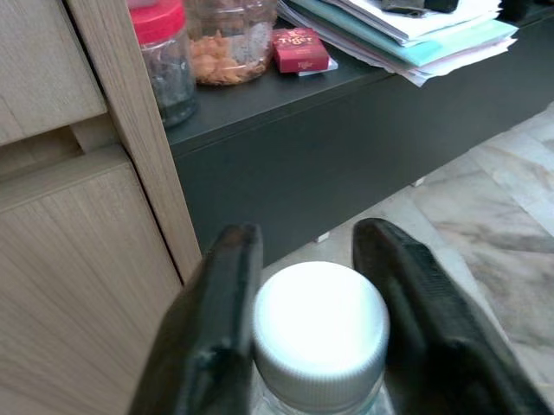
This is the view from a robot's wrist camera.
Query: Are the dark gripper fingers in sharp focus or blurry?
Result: The dark gripper fingers look blurry.
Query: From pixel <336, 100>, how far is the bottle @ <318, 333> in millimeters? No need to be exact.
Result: About 438 mm.
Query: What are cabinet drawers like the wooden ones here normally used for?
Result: They are normally used for storing things out of sight.
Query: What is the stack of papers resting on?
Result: The stack of papers is resting on the dark, low shelf or bench.
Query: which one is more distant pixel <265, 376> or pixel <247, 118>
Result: Pixel <247, 118>.
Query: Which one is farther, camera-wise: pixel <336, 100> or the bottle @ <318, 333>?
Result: Pixel <336, 100>.
